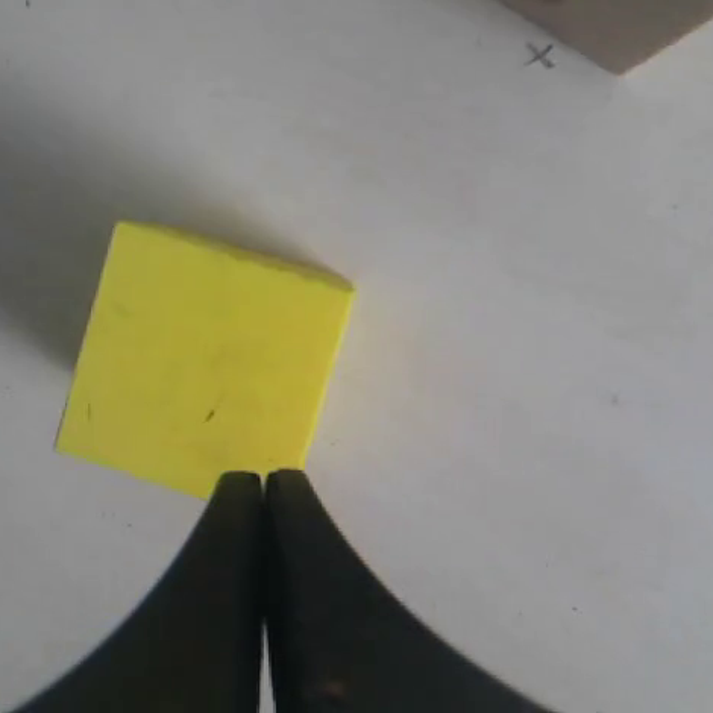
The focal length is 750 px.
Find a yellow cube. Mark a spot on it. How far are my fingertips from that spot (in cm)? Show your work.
Where the fingertips would meet: at (263, 530), depth ≈ 12.0 cm
Yellow cube: at (214, 337), depth ≈ 17.5 cm
Ahead = object depth - fingertip depth = 17.5 - 12.0 = 5.5 cm
Right of the fingertips ≈ -1.1 cm
Down from the fingertips ≈ -3.0 cm
Straight-line distance = √(ahead² + right² + down²) = √(5.5² + (-1.1)² + (-3.0)²) = 6.4 cm
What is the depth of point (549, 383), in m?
0.230
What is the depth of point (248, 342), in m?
0.175
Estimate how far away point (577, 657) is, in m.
0.235
